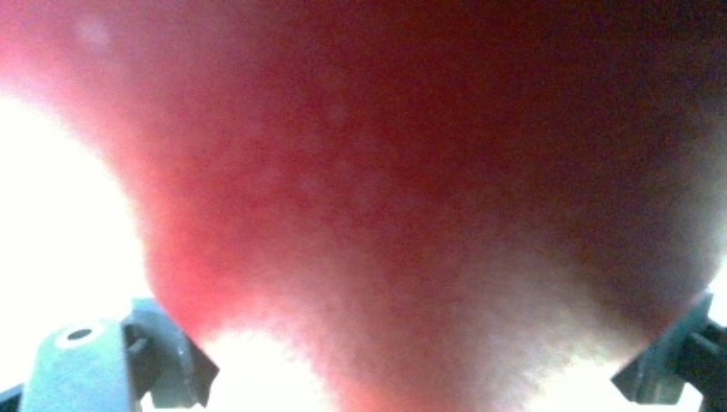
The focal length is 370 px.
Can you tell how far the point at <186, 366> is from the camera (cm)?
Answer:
7.4cm
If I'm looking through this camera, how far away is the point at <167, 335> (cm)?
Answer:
7.2cm
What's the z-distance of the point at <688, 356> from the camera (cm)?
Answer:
6.8cm
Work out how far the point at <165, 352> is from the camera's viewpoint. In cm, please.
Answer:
7.3cm
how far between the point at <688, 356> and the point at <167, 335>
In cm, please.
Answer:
9.8cm
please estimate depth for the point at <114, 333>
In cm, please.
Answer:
6.6cm
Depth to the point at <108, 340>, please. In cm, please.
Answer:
6.4cm
